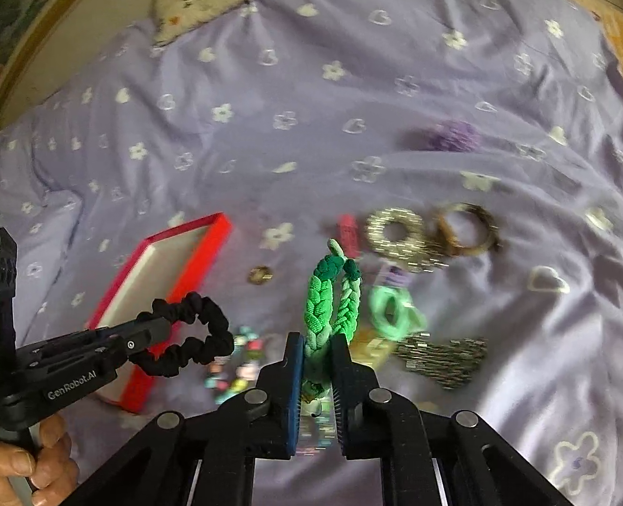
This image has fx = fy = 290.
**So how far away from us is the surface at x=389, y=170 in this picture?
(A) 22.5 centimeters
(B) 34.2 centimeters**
B

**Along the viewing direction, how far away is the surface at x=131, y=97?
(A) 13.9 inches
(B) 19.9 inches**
B

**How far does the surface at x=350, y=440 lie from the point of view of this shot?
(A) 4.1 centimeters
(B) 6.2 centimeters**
B

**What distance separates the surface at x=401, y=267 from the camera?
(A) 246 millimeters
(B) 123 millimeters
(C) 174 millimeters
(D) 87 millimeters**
A

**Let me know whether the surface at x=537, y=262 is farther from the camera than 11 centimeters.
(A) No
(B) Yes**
B

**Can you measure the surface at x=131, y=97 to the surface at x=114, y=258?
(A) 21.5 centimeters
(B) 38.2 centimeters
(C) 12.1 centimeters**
B

